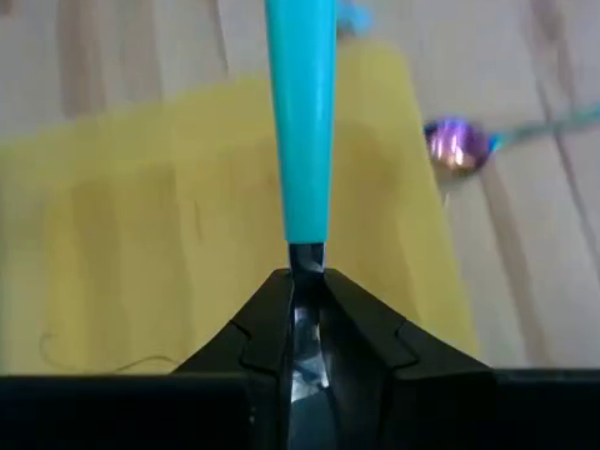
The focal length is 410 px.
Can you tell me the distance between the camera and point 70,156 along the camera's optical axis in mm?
274

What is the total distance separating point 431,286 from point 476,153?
0.08m

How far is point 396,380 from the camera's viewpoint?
0.06 metres

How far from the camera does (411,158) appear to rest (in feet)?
0.79

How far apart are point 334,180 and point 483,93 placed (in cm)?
9.9

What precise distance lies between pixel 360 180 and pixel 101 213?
6.68 inches

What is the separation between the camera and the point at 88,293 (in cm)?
25.6

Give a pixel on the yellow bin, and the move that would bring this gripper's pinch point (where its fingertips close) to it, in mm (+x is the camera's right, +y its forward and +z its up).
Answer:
(126, 238), offset (-116, 148, 9)

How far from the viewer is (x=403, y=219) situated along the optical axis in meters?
0.24

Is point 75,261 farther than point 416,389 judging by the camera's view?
Yes

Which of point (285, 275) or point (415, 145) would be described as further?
point (415, 145)

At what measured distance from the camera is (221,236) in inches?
9.80

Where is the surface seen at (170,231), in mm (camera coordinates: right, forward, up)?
(-82, 254, -4)

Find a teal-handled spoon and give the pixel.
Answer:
(299, 119)

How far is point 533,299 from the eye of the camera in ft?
0.72

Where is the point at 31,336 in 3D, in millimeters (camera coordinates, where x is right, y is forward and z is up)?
(-176, 255, -74)

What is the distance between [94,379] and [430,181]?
0.737ft

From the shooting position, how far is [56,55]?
0.950 ft
